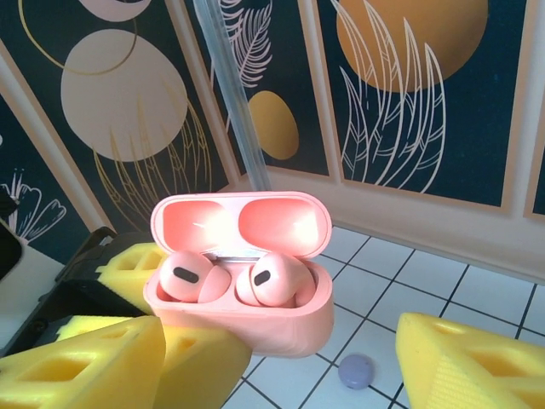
[request] If a finger tracing straight across the picture must touch the pink earbud seen at <278, 280> before the salmon-pink earbud seen at <190, 279>, does it start from the right or left?
[A] left
[B] right
[reply] B
[request] Pick the item nearer the photo's right edge: the salmon-pink earbud seen at <190, 279> or the pink earbud seen at <278, 280>?
[A] the pink earbud
[B] the salmon-pink earbud
[reply] A
